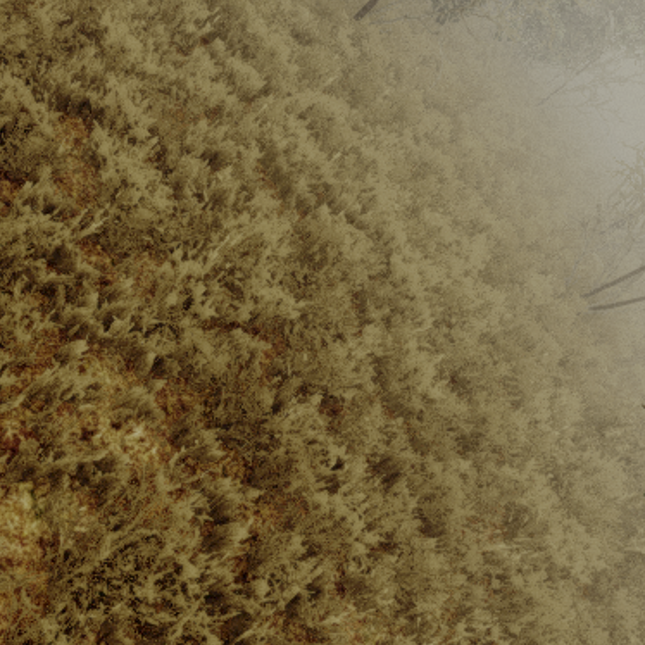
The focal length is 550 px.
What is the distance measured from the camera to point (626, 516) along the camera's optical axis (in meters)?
7.87

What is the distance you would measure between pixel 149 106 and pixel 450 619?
17.0ft

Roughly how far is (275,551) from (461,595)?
1.98 meters

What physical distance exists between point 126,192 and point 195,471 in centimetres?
198

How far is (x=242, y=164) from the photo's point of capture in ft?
17.2

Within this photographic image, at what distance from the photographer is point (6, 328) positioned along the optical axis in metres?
3.14

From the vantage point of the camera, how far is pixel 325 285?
4.87 meters

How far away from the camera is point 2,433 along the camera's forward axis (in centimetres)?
300

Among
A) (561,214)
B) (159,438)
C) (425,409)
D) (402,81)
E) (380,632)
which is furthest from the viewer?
(561,214)

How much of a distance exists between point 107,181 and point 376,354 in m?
2.94

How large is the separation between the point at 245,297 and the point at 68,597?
2485 mm

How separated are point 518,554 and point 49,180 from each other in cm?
533

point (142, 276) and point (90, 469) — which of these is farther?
point (142, 276)

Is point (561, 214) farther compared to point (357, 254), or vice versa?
point (561, 214)

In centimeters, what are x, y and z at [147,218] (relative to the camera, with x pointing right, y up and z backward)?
(-121, 72, -378)

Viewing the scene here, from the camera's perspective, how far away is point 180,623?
2.81m

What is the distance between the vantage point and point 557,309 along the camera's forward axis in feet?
33.3

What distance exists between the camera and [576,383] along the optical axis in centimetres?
880

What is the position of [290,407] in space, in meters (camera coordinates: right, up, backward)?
(-0.24, -0.63, -4.18)

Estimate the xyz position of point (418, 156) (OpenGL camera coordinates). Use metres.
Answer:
(1.62, 2.84, -9.26)

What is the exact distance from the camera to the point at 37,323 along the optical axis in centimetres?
316

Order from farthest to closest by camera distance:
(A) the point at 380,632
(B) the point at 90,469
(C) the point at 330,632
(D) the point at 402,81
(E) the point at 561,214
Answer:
(E) the point at 561,214 > (D) the point at 402,81 > (A) the point at 380,632 > (C) the point at 330,632 > (B) the point at 90,469

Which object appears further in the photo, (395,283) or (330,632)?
(395,283)
